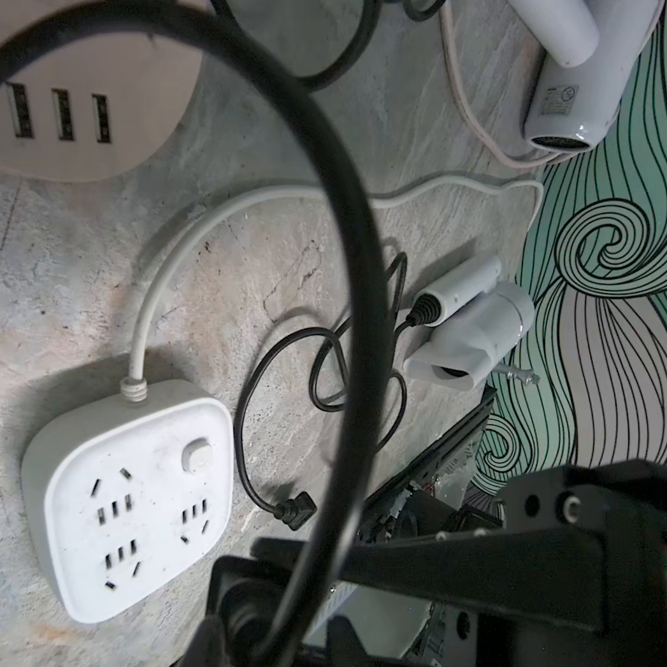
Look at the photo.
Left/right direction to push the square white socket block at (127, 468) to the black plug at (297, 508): right.
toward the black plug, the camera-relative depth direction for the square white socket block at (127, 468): farther
